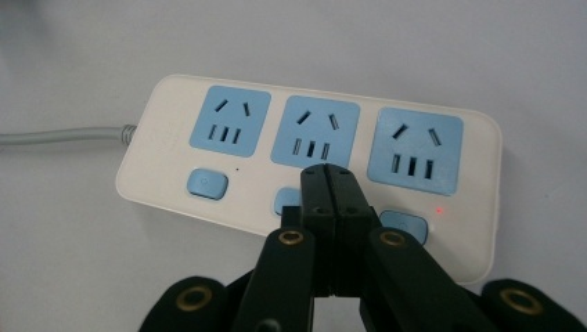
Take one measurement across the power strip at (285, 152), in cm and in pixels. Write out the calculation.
Physical size ≈ 16.5 cm
Opposite edges: (141, 118), (498, 204)
Apparent size = √((498 − 141)² + (204 − 118)²) = 367 px
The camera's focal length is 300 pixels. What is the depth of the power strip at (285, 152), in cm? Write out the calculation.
Distance from the camera = focal length × physical size / apparent size = 300 × 16.5 / 367 = 13.5 cm
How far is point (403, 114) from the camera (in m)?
0.13
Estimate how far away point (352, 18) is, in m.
0.18
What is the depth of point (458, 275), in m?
0.11
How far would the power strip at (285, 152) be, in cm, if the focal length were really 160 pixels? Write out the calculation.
Distance from the camera = focal length × physical size / apparent size = 160 × 16.5 / 367 = 7.2 cm
